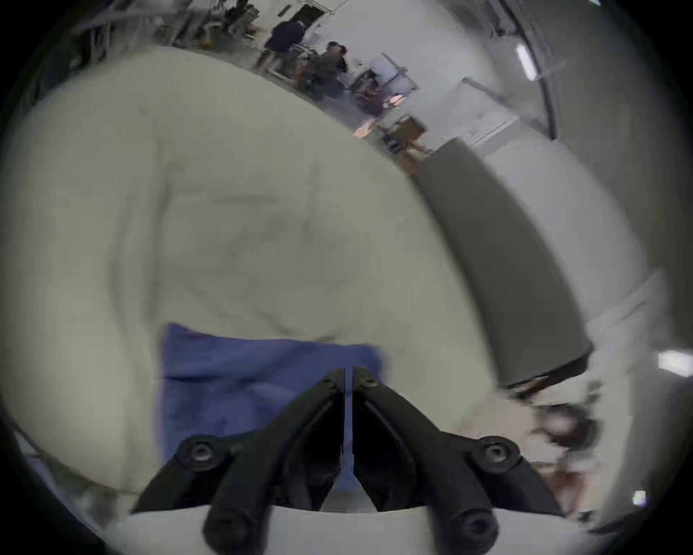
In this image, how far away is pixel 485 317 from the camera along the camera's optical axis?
31.38 inches

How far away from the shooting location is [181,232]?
216 millimetres

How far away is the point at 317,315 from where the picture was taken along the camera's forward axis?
0.307 meters

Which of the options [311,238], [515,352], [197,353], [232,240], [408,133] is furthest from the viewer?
[408,133]

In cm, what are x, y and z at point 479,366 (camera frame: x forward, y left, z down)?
(63.7, -51.0, 34.0)

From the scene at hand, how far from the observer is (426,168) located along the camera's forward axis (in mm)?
1277

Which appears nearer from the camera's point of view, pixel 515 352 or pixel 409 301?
pixel 409 301

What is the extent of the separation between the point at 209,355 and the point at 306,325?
142 millimetres

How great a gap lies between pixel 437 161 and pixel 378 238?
1112mm

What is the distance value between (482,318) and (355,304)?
76.3 centimetres

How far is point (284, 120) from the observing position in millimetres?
550

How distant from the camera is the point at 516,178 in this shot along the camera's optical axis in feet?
16.060

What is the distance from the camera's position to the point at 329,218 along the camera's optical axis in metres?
0.444

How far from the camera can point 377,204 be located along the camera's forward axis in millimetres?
664

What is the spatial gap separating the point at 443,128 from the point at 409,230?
7.976 meters

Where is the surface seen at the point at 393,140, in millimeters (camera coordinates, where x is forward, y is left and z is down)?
(4648, -1247, -3697)

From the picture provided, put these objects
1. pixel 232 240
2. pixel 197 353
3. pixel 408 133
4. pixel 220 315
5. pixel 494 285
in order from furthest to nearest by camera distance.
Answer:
pixel 408 133, pixel 494 285, pixel 232 240, pixel 220 315, pixel 197 353

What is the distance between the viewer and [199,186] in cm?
25.9

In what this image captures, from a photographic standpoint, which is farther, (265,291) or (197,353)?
(265,291)

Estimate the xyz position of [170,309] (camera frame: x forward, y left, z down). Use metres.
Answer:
(0.174, 0.198, 0.036)

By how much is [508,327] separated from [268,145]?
1.094 m

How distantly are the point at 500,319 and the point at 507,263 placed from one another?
0.864ft
